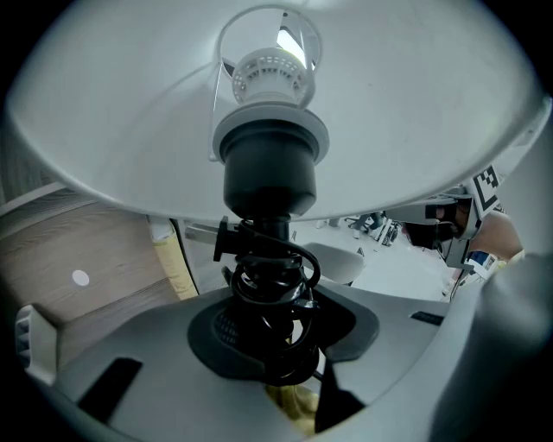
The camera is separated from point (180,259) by 23.3 centimeters.
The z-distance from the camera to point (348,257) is 59.2 centimeters.
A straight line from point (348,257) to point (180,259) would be 67.3 centimeters long.
